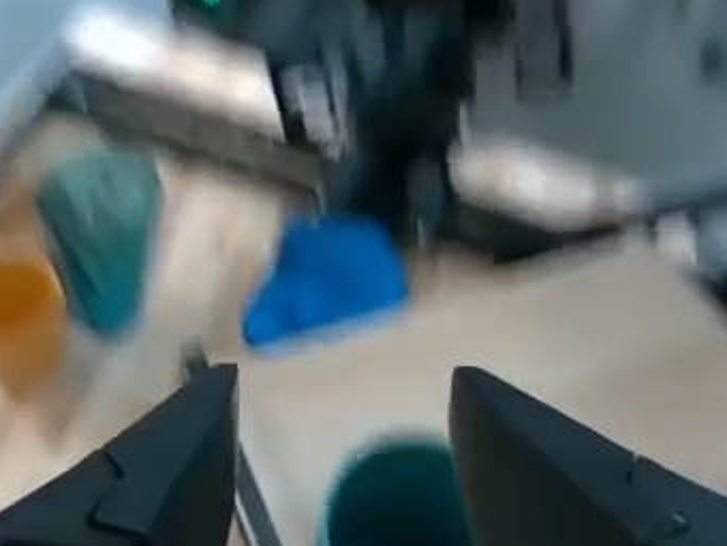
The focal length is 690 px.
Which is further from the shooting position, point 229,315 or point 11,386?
point 229,315

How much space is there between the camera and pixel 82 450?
521mm

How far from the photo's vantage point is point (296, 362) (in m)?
0.446

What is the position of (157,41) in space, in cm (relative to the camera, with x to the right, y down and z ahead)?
(-24.9, -27.7, 81.2)

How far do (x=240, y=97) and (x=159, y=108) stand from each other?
9.5 centimetres

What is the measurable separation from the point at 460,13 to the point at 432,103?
5.5 cm

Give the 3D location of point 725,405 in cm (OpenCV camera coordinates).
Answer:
(25.2, 9.3, 50.8)

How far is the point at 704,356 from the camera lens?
531 millimetres

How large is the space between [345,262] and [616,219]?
0.912 ft

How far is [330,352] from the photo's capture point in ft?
1.503

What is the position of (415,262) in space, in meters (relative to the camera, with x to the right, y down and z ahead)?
(0.051, -0.011, 0.714)

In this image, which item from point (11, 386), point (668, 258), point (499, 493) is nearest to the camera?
point (499, 493)

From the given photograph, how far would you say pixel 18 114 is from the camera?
0.685m

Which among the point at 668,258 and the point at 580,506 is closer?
the point at 580,506

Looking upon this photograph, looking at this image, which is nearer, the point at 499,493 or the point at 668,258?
the point at 499,493

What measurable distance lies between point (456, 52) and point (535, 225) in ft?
1.061

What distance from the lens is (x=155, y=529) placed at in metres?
0.058

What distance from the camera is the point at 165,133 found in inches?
28.35

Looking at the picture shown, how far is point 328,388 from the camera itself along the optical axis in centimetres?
44.1

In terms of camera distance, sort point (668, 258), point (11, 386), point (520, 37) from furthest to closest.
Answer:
point (668, 258), point (11, 386), point (520, 37)

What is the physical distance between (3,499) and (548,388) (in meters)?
0.401

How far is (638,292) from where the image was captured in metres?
0.557
